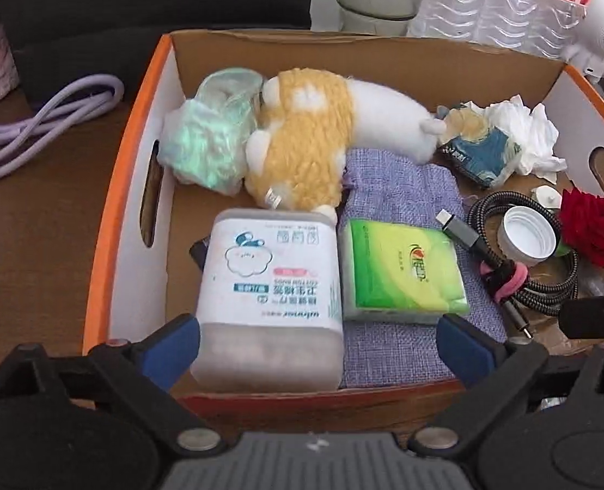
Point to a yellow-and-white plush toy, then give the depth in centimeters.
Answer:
[305, 140], 21.2 centimeters

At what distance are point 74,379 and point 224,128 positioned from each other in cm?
15.9

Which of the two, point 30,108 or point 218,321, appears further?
point 30,108

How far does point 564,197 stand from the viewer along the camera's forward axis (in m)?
0.240

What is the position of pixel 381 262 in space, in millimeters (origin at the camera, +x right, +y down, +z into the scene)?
(38, 9, 194)

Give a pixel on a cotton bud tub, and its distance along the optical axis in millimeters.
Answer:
(272, 286), 174 millimeters

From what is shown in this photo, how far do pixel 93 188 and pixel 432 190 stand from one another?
0.226 meters

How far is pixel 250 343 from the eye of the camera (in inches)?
6.31

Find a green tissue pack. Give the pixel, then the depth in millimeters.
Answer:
(400,270), 195 millimeters

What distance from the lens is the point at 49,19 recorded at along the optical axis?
236mm

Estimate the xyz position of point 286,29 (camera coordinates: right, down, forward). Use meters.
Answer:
(-0.011, -0.145, 0.247)

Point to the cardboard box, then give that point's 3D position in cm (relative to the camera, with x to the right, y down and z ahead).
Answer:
(120,194), at (-7.9, -2.1, 16.3)

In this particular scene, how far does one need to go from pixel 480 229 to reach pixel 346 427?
14.1cm

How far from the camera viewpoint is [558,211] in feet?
0.829

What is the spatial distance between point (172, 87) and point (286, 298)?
0.171m

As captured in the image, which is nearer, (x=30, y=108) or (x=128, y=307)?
(x=128, y=307)

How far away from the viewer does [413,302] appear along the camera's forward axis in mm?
188

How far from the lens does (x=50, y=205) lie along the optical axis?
0.794 feet

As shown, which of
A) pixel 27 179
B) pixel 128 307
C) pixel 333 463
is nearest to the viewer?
pixel 333 463

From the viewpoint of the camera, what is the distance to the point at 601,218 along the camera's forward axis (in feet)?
0.705

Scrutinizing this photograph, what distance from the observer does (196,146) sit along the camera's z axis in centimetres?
20.6
